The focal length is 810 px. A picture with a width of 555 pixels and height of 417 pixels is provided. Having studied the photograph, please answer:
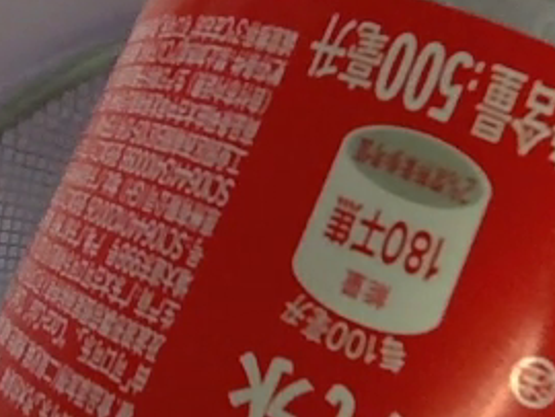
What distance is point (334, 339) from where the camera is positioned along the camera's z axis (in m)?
0.062

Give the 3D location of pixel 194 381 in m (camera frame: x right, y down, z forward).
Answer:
(-0.006, 0.013, 0.062)

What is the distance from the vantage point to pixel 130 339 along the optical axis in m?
0.065

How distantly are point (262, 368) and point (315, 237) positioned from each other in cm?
1.1

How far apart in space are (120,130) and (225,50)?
1.3cm

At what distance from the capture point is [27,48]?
0.202 metres

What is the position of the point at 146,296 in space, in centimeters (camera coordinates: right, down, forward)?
(-1.1, 0.7, 6.5)

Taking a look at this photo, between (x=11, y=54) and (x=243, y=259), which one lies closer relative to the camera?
(x=243, y=259)

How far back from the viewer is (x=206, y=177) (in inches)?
2.59

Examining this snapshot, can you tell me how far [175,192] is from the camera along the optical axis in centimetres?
6.7

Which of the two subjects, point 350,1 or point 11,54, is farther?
point 11,54

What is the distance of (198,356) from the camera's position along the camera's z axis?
0.063m

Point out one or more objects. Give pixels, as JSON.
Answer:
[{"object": "red-labelled clear bottle", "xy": [381, 296]}]

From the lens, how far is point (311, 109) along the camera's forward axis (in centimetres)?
6.5

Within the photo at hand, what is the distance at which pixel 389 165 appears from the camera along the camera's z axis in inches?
2.49

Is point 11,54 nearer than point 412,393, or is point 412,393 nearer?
point 412,393
